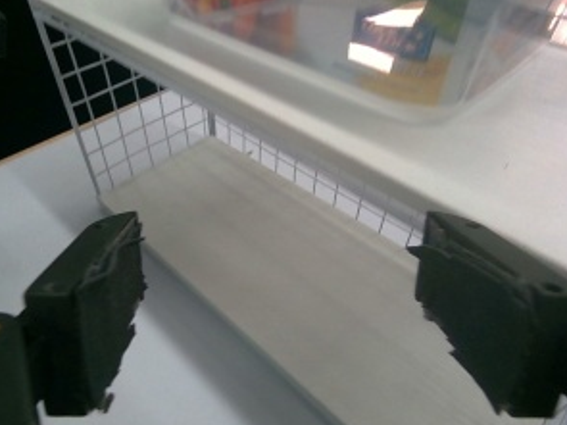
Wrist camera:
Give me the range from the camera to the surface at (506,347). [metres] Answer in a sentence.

The surface at (506,347) sits 0.077 m from the camera.

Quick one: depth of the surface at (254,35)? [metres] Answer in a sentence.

The camera sees the surface at (254,35) at a depth of 0.195 m.

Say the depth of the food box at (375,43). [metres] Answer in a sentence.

The depth at the food box at (375,43) is 0.159 m.

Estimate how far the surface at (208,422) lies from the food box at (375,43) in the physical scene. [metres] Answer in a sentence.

Taking depth into account, the food box at (375,43) and the surface at (208,422) are 0.247 m apart.

